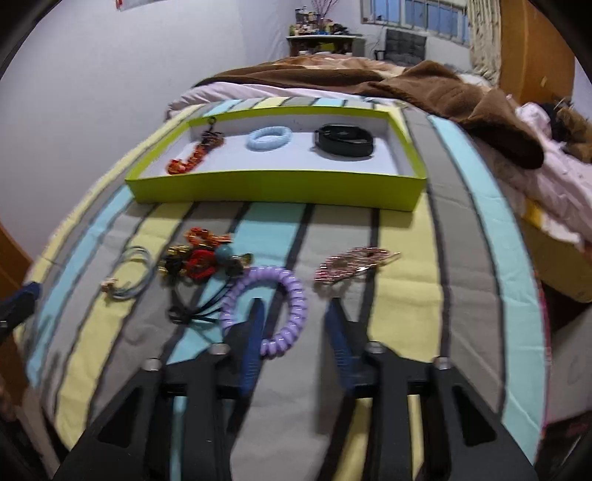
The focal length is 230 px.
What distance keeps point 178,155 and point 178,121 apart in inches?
6.93

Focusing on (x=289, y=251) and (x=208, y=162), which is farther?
(x=208, y=162)

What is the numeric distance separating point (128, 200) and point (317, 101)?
0.332 m

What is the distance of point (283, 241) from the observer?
158 millimetres

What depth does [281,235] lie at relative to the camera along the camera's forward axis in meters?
0.161

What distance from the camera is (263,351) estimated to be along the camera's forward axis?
0.360 ft

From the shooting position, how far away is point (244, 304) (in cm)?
13.1

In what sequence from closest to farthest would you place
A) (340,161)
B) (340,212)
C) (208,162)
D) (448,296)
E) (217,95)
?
(448,296)
(340,212)
(340,161)
(208,162)
(217,95)

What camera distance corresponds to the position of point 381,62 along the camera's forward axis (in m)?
0.794

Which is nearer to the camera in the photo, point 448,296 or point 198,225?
point 448,296

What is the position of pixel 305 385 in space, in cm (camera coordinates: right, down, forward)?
(0.6, 6.9, 10.0)

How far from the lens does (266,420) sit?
0.291ft

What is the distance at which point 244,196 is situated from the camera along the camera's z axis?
180mm

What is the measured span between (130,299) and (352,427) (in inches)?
6.62

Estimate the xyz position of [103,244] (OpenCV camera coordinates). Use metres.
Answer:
(-0.197, -0.005, 0.174)

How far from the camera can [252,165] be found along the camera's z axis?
8.58 inches

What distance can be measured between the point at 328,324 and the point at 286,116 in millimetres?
252
